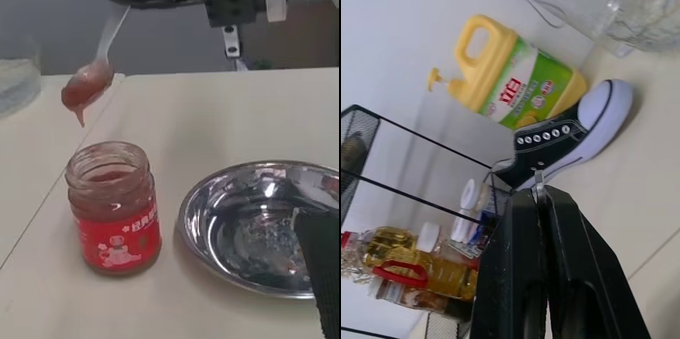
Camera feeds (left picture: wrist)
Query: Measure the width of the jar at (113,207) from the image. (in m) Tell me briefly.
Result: About 0.051m across.
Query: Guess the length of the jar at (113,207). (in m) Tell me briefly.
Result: About 0.085m, I think.
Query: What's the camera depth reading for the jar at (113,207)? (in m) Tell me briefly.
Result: It's 0.259m away.
